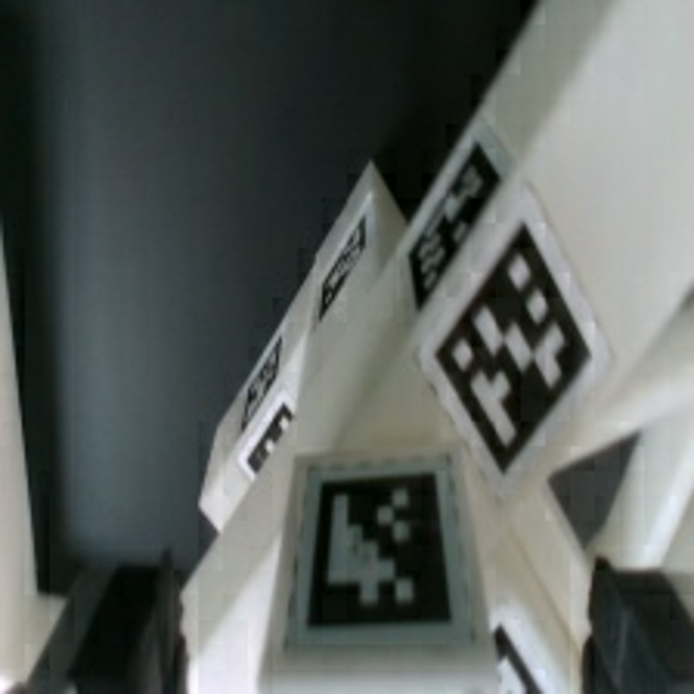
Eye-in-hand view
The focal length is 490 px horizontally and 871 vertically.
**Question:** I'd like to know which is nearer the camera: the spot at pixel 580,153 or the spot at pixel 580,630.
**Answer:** the spot at pixel 580,153

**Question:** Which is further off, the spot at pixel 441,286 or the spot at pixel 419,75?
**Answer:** the spot at pixel 419,75

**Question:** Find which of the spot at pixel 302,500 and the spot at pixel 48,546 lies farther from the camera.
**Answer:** the spot at pixel 48,546

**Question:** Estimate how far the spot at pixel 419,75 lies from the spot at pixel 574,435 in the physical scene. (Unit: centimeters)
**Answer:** 10.4 cm

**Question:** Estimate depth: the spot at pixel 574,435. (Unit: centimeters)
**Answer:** 8.9 cm

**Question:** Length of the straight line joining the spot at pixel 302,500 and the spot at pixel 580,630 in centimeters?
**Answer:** 6.8 cm

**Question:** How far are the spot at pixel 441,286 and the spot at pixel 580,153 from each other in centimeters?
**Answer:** 2.4 cm

